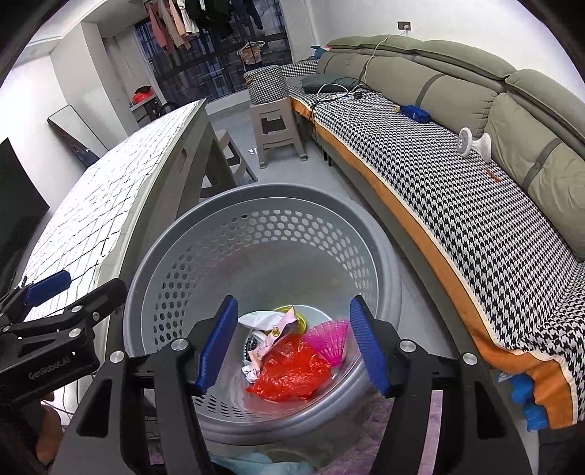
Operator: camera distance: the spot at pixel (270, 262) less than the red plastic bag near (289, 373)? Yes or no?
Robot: No.
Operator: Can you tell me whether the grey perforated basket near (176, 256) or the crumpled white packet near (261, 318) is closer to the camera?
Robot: The grey perforated basket.
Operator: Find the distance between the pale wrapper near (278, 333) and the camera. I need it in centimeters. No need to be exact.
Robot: 33 cm.
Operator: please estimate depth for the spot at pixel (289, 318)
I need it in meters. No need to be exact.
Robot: 0.33 m.
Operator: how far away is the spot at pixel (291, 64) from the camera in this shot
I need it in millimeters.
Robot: 2085 mm.
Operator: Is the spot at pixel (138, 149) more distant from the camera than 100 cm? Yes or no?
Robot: No.
